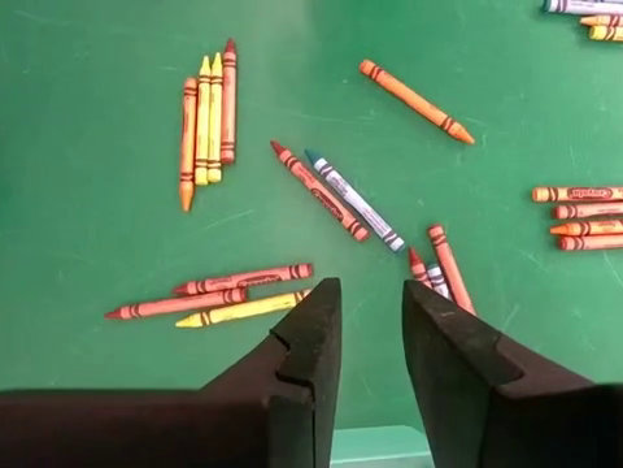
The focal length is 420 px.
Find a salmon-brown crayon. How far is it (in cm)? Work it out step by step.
Position in the image: (300, 170)
Edges: (271, 141), (365, 238)
Apparent size = sqrt((365 - 271)^2 + (238 - 141)^2) = 135 px
True size: about 9.2 cm
Depth = focal length * true size / apparent size = 420 * 9.2 / 135 = 28.6 cm
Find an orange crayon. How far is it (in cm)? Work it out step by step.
Position in the image: (392, 85)
Edges: (361, 63), (473, 142)
Apparent size = sqrt((473 - 361)^2 + (142 - 63)^2) = 137 px
True size: about 9.3 cm
Depth = focal length * true size / apparent size = 420 * 9.3 / 137 = 28.5 cm
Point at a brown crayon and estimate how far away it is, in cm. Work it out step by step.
Position in the image: (295, 272)
Edges: (173, 290), (311, 269)
Apparent size = sqrt((311 - 173)^2 + (290 - 269)^2) = 140 px
True size: about 9.0 cm
Depth = focal length * true size / apparent size = 420 * 9.0 / 140 = 27.0 cm
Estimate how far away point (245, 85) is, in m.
0.30
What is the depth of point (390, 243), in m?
0.27
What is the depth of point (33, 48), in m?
0.31
